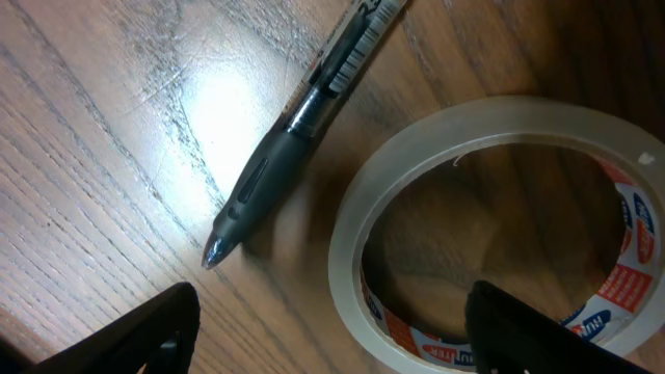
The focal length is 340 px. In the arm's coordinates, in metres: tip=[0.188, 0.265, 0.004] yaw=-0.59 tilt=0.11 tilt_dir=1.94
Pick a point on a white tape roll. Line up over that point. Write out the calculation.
White tape roll: pixel (619, 317)
Going straight down, the gripper lands at: (331, 292)
Offset right in the picture ≈ 0.083 m
Offset up in the picture ≈ -0.003 m
Picture right, in the arm's axes = (cos(yaw), sin(yaw)) = (cos(-0.59), sin(-0.59)) = (0.831, -0.556)
Picture up, in the arm's axes = (-sin(yaw), cos(yaw)) = (0.556, 0.831)
Move = offset right * picture right + offset up * picture up = 0.083 * (0.831, -0.556) + (-0.003) * (0.556, 0.831) = (0.067, -0.049) m
New position = tip + move = (0.188, 0.265) + (0.067, -0.049) = (0.255, 0.216) m
Length of the move = sqrt(0.067^2 + (-0.049)^2) = 0.083 m
Lined up before moving (within 0.02 m)? 0.083 >= 0.02, so no
